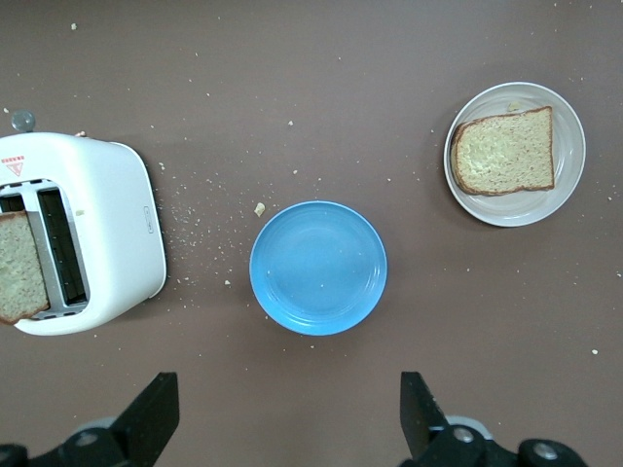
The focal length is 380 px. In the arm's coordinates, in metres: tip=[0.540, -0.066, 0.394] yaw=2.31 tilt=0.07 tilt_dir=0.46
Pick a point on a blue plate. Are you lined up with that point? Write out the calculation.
Blue plate: at (318, 260)
Going straight down, the gripper lands at: (313, 238)
Error right in the image ≈ 0.007 m
Error up in the image ≈ -0.034 m
Image right, in the arm's axes = (cos(yaw), sin(yaw)) = (cos(2.31), sin(2.31)) = (-0.674, 0.739)
Image up, in the arm's axes = (-sin(yaw), cos(yaw)) = (-0.739, -0.674)
Move = error right * image right + error up * image up = 0.007 * (-0.674, 0.739) + (-0.034) * (-0.739, -0.674) = (0.020, 0.028) m
Target = tip + move = (0.540, -0.066) + (0.020, 0.028) = (0.560, -0.038) m
Distance to move = sqrt(0.020^2 + 0.028^2) = 0.034 m
Lined up (within 0.02 m)? 0.034 >= 0.02, so no
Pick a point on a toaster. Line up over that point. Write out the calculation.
Toaster: at (83, 189)
Going straight down, the gripper lands at: (313, 238)
Error right in the image ≈ -0.239 m
Error up in the image ≈ 0.081 m
Image right, in the arm's axes = (cos(yaw), sin(yaw)) = (cos(2.31), sin(2.31)) = (-0.674, 0.739)
Image up, in the arm's axes = (-sin(yaw), cos(yaw)) = (-0.739, -0.674)
Move = error right * image right + error up * image up = -0.239 * (-0.674, 0.739) + 0.081 * (-0.739, -0.674) = (0.101, -0.231) m
Target = tip + move = (0.540, -0.066) + (0.101, -0.231) = (0.641, -0.297) m
Distance to move = sqrt(0.101^2 + (-0.231)^2) = 0.252 m
Lined up to begin with (within 0.02 m)? 0.252 >= 0.02, so no
